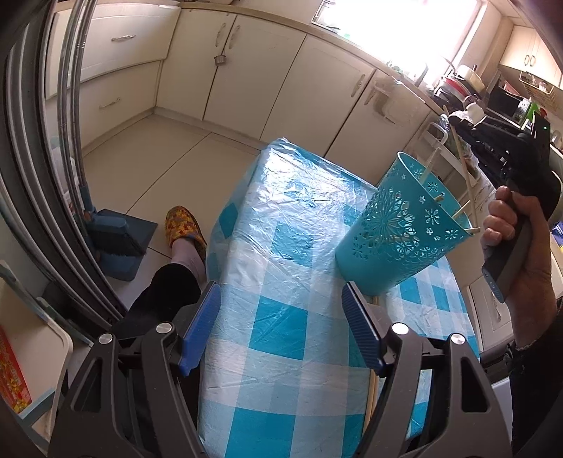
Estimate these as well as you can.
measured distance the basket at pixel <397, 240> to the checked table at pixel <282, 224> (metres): 0.149
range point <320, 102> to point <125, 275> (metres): 1.111
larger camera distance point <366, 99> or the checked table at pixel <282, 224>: point <366, 99>
